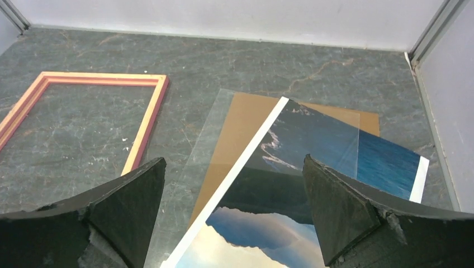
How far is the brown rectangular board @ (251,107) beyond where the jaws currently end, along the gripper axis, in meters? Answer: 0.292 meters along the approach axis.
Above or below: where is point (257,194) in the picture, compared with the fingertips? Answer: Point (257,194) appears below the fingertips in the picture.
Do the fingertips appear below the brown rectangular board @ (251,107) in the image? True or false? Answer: True.
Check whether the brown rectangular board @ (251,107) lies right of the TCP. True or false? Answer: True
